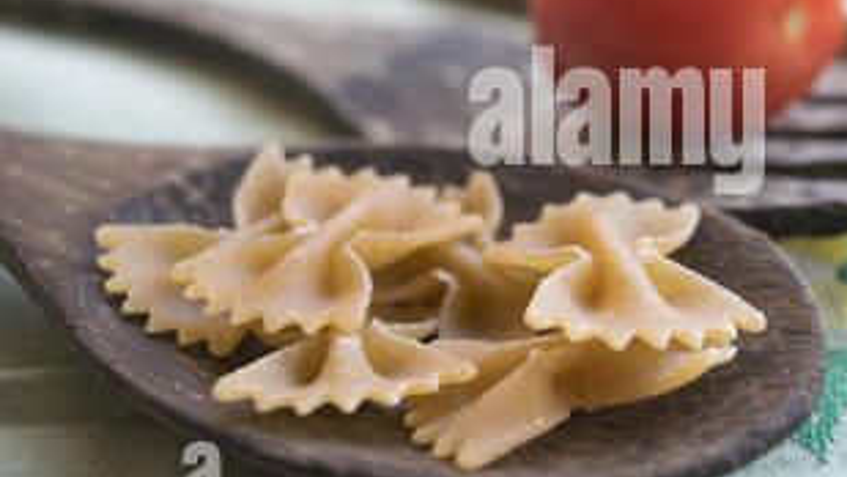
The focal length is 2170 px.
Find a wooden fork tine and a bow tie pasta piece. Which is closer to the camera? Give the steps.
Wooden fork tine: pixel (807, 201), depth ≈ 28.1 cm
Bow tie pasta piece: pixel (544, 393), depth ≈ 24.0 cm
Compare the depths: 24.0 < 28.1
Answer: bow tie pasta piece
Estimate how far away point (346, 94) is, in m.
0.327
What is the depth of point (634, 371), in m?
0.245
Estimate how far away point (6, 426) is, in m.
0.256
